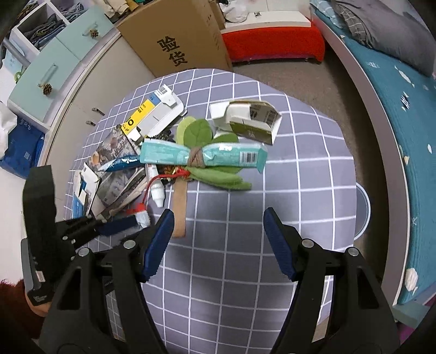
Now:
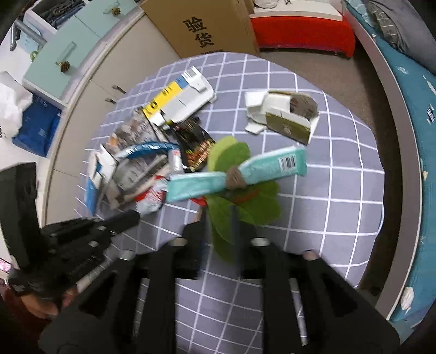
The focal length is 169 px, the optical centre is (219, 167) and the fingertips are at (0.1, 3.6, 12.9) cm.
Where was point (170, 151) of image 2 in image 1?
[147, 163]
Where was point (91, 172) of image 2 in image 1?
[76, 190]
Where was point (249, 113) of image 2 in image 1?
[215, 123]
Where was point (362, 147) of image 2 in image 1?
[327, 138]
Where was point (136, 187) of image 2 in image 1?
[120, 201]
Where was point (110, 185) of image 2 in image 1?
[95, 201]
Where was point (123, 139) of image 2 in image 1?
[104, 156]
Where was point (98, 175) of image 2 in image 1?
[83, 192]
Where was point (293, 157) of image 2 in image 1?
[254, 154]
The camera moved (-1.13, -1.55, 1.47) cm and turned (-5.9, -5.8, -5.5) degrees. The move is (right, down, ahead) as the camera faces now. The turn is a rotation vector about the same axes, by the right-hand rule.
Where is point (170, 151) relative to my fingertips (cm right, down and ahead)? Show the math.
In image 1: (147, 163)
Lens distortion: small
Without the rotation = (147, 163) rotated by (5.9, 5.8, 5.5) degrees = (167, 140)
Parallax in y = 140 - 151 = -11 px
Pixels from centre = 140 - 167 = -27 px
Depth = (focal length * move down - pixels from centre * move ahead) / parallax = (169 * (-1.55) - (-27) * 1.47) / (-11) = (-261.95 - (-39.69)) / (-11) = -222.26 / (-11) = 20.2 cm
Right of the camera ~ -6.0 cm
Down from the camera ~ -2.0 cm
Offset = (right, down, depth) - fingertips = (-6.0, -2.0, 20.2) - (0.1, 3.6, 12.9) = (-6.1, -5.6, 7.3) cm
Would closing now pinch that exact spot? no
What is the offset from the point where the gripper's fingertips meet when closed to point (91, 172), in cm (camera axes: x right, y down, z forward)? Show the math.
In image 1: (76, 190)
Lens distortion: too large to triangulate
Estimated depth ~ 22.4 cm
Right of the camera ~ -21.6 cm
Down from the camera ~ 0.8 cm
Offset = (right, down, depth) - fingertips = (-21.6, 0.8, 22.4) - (0.1, 3.6, 12.9) = (-21.7, -2.8, 9.5) cm
Would closing now pinch that exact spot? no
